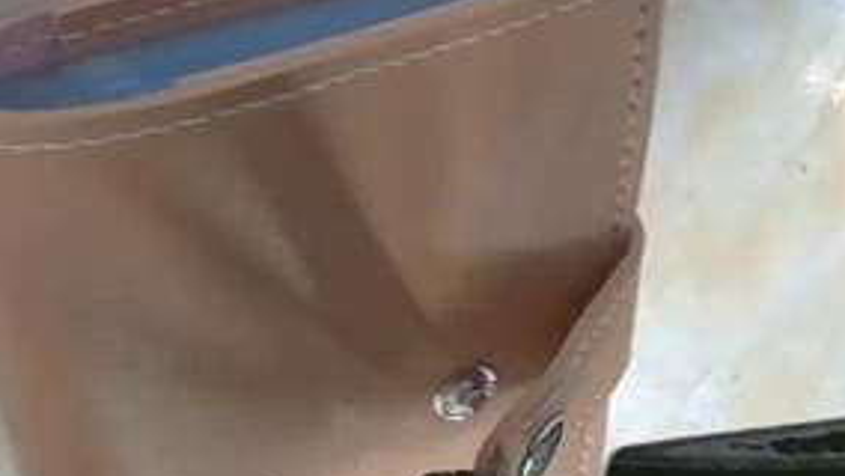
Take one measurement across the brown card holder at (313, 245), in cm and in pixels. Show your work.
Physical size ≈ 7.3 cm
Edge pixels: (8, 395), (636, 221)
Size in pixels = sqrt((636 - 8)^2 + (395 - 221)^2) = 652 px
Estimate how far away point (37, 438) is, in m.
0.13
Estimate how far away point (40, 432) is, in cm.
13.1
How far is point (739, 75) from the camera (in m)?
0.18
